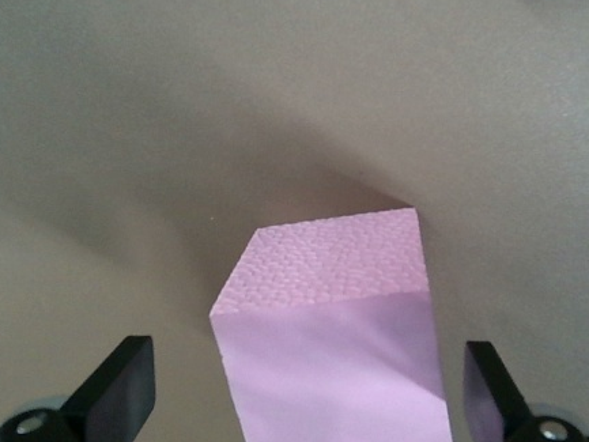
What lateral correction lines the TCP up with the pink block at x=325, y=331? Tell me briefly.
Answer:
About 0.6 cm to the right, I think.
